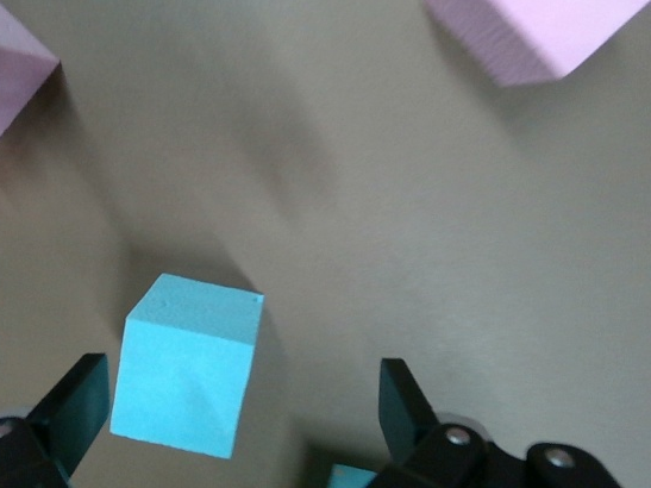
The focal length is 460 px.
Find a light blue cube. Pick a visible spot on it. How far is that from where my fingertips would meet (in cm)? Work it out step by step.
Where the fingertips would meet: at (244, 381), depth: about 16.4 cm
Light blue cube: at (189, 339), depth: about 20.5 cm
Ahead = object depth - fingertip depth = 20.5 - 16.4 = 4.1 cm
Right of the fingertips: about -2.7 cm
Down from the fingertips: about -0.3 cm
Straight-line distance = sqrt(ahead^2 + right^2 + down^2) = sqrt(4.1^2 + (-2.7)^2 + (-0.3)^2) = 4.9 cm
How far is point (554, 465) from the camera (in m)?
0.09
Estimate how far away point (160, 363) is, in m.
0.21
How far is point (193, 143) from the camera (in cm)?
24.6
